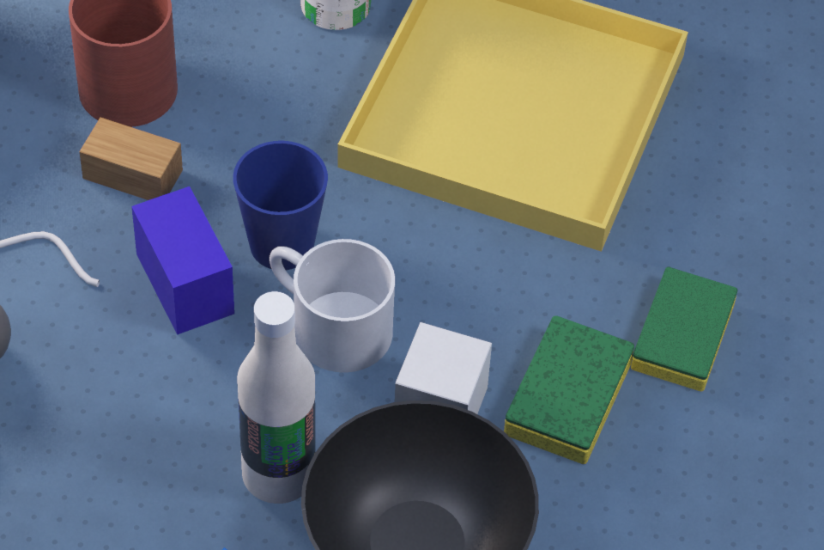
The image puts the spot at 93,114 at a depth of 2.2 metres.
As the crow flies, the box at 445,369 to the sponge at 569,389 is 0.1 metres.
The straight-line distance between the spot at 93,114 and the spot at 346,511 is 0.5 metres.
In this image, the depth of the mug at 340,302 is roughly 2.1 metres.
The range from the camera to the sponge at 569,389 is 2.0 metres.
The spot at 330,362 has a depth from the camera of 2.0 metres.
